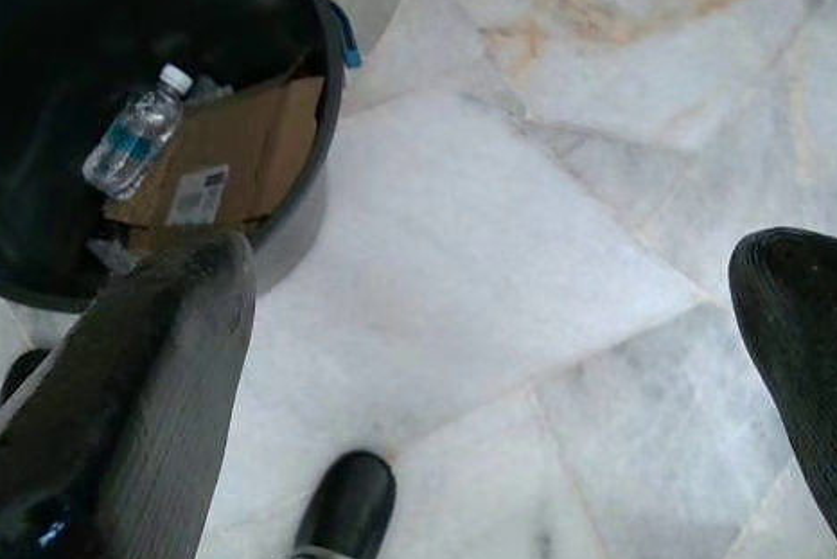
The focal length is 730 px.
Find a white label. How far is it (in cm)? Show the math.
Pixel: (200, 189)
Edge pixels: (190, 224), (206, 167)
Apparent size = sqrt((206 - 190)**2 + (224 - 167)**2) = 59 px
Real size ~ 4.8 cm
Depth = focal length * real size / apparent size = 730 * 4.8 / 59 = 59.4 cm
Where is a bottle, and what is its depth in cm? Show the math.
Pixel: (117, 166)
Edge pixels: (102, 189), (178, 69)
Apparent size = sqrt((178 - 102)**2 + (189 - 69)**2) = 142 px
Real size ~ 13.1 cm
Depth = focal length * real size / apparent size = 730 * 13.1 / 142 = 67.3 cm
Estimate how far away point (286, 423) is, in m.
0.68
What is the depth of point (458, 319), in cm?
69.6
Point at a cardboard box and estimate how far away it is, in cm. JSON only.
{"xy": [236, 153], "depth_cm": 56.7}
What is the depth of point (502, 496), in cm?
66.3
